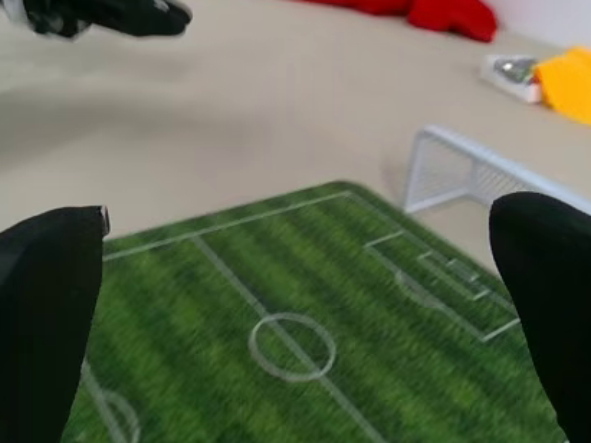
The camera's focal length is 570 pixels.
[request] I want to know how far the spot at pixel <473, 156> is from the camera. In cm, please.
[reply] 28.5
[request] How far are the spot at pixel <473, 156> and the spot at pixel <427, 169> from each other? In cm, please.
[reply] 10.2
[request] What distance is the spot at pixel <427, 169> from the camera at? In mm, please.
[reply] 387
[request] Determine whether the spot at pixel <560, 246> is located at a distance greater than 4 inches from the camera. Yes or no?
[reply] No.
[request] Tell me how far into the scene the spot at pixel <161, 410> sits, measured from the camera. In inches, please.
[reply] 7.9
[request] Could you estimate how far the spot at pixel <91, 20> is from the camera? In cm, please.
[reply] 39.7
